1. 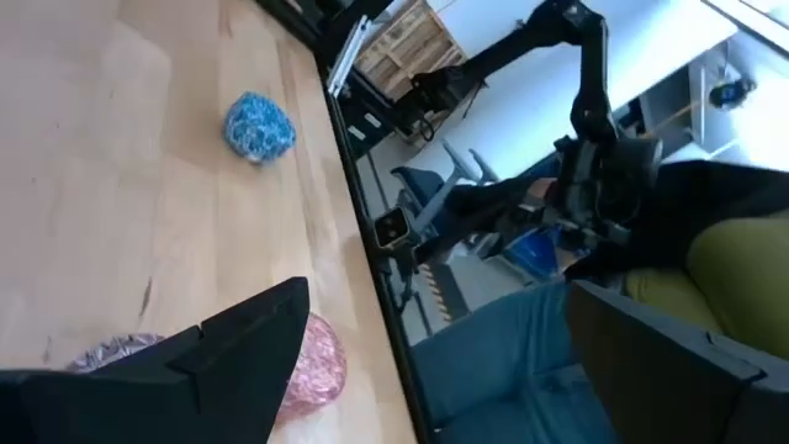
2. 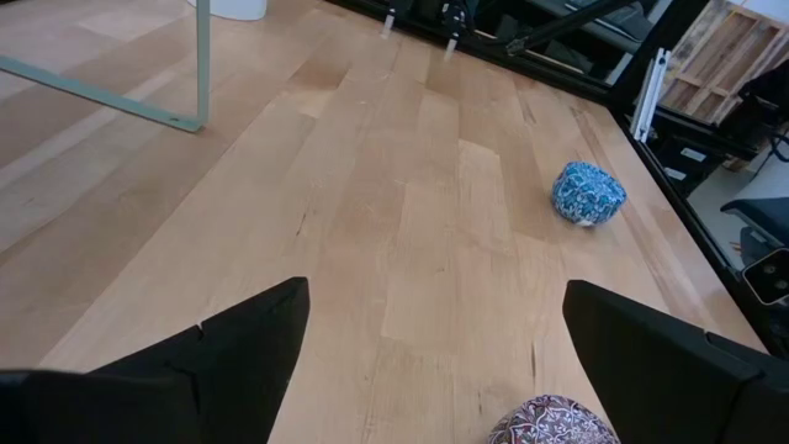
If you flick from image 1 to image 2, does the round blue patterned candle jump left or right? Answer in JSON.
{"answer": "right"}
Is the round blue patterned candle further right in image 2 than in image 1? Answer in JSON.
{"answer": "yes"}
